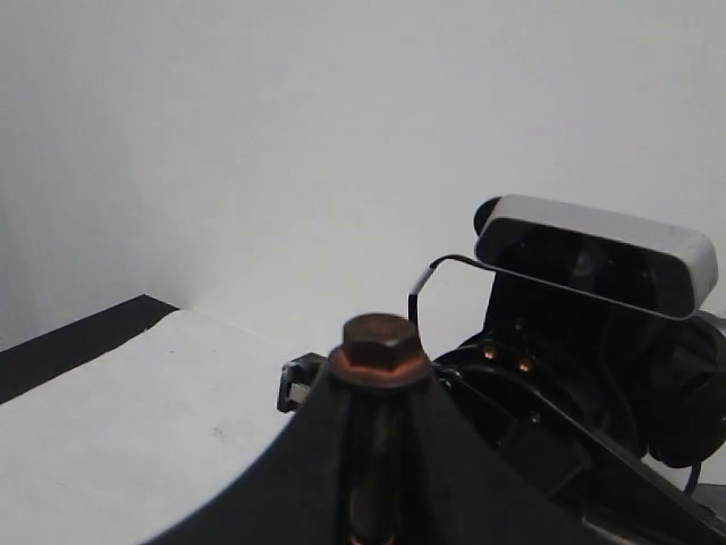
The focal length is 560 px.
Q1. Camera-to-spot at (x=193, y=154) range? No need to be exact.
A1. Approx. 72cm

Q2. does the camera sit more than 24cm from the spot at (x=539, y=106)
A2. Yes

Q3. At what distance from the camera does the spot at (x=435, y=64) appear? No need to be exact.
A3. Approx. 60cm

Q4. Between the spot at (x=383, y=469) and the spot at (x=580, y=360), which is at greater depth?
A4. The spot at (x=580, y=360)

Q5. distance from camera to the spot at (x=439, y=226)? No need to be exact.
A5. Approx. 65cm

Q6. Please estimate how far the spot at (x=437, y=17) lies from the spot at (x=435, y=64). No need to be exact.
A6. Approx. 5cm

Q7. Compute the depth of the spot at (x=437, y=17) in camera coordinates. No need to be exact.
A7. Approx. 58cm

